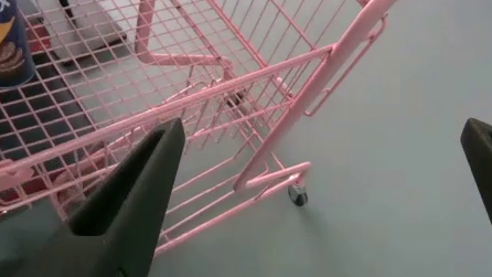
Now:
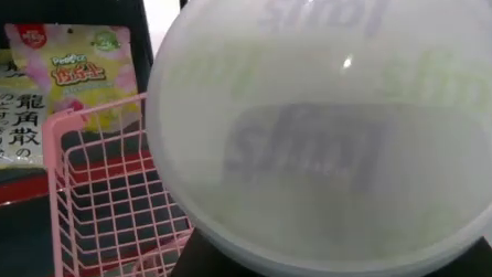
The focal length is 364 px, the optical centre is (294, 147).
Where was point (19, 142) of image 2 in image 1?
out of view
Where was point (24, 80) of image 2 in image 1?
out of view
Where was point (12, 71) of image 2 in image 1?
out of view
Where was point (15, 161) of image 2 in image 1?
out of view
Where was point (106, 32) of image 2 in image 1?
out of view
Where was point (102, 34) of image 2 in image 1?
out of view
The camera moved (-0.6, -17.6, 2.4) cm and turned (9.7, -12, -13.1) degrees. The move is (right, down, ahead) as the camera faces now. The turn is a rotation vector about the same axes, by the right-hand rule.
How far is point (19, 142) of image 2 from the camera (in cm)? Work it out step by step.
Same point in image 1: out of view, so can't triangulate
Depth by eye: about 62.6 cm
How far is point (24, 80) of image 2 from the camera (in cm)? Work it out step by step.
Same point in image 1: out of view, so can't triangulate
Depth by eye: about 68.9 cm
